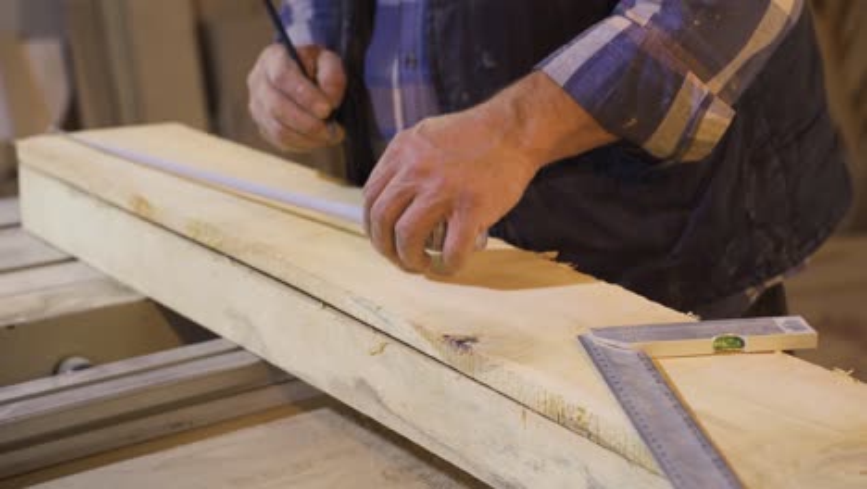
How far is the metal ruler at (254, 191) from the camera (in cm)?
170.9
